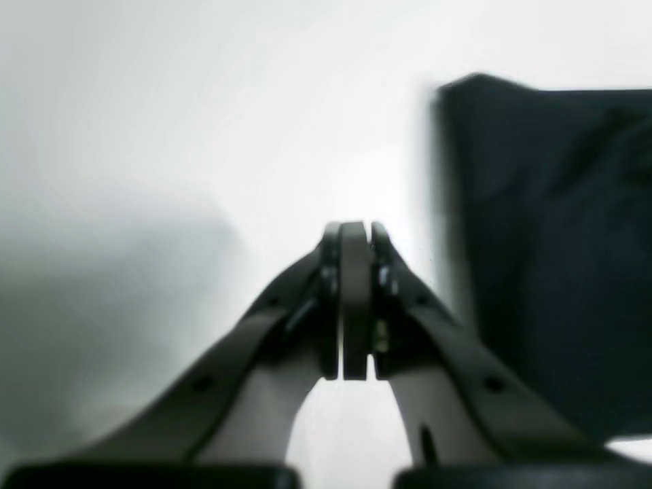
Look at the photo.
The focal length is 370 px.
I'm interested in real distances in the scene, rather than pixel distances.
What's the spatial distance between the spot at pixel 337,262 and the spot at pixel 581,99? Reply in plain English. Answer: The real-world distance between the spot at pixel 337,262 and the spot at pixel 581,99 is approximately 18.6 cm.
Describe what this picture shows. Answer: A dark gripper reaches in from the bottom of the view over a pale surface, with a dark, cloth-like item lying at the right.
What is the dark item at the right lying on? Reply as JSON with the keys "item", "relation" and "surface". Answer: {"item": "dark cloth-like item", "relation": "on", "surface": "pale surface"}
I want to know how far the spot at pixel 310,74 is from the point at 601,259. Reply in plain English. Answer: In the real scene, the spot at pixel 310,74 and the point at 601,259 are separated by 18.2 cm, point to point.
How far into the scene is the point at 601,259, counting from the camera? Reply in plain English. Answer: From where the picture was taken, the point at 601,259 is about 18.5 cm away.
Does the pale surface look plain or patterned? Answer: Plain
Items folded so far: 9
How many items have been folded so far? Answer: 9 items
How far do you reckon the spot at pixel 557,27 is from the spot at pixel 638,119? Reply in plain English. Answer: The spot at pixel 557,27 and the spot at pixel 638,119 sit about 6.9 cm from each other.
